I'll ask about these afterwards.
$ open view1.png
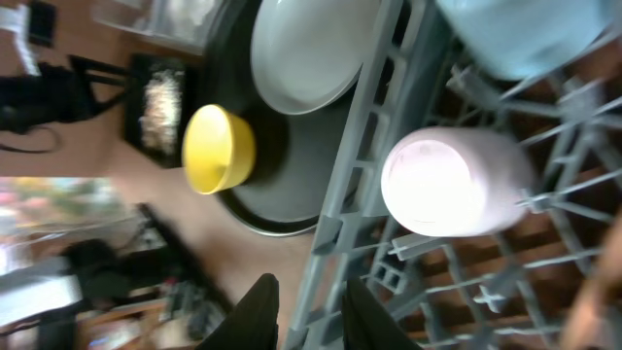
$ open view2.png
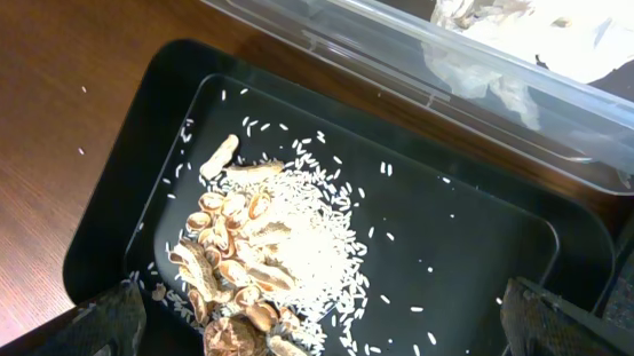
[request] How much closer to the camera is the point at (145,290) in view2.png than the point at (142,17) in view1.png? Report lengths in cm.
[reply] 39.8
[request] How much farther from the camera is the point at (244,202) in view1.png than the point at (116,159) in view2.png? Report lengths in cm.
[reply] 19.7
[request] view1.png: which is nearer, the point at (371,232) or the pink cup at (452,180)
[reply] pink cup at (452,180)
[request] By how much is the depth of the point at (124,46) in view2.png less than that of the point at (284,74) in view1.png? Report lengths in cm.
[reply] 9.5
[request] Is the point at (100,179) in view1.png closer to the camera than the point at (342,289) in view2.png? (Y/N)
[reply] N
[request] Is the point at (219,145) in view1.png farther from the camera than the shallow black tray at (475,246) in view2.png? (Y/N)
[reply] Y
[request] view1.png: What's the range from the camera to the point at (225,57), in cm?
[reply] 49.2
